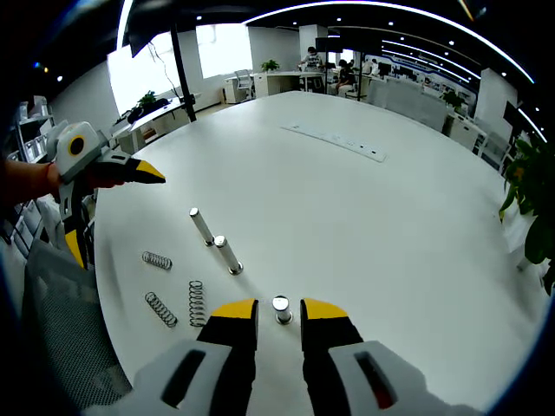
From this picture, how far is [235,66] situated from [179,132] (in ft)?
16.041

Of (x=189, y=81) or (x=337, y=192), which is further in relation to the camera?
(x=189, y=81)

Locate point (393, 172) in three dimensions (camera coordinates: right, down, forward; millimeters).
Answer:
(230, -89, 317)

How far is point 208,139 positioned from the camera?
1.582ft

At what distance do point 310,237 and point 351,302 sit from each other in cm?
9.5

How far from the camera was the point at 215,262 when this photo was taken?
0.209 metres

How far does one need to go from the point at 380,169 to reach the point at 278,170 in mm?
205

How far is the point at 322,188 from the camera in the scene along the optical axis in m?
0.290

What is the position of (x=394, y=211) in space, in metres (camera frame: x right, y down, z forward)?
(0.176, -0.005, 0.246)

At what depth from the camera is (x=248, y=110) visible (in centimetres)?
66.7

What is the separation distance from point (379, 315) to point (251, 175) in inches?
11.66

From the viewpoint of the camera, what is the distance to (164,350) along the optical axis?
0.129 m

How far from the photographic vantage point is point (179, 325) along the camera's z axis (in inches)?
6.02

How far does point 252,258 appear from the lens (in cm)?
21.1

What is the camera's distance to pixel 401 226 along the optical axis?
22.5cm

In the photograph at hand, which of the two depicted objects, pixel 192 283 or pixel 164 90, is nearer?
pixel 192 283

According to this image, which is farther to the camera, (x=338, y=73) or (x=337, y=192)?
(x=338, y=73)

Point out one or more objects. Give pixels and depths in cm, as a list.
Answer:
- end pin [282, 305]: 11.7 cm
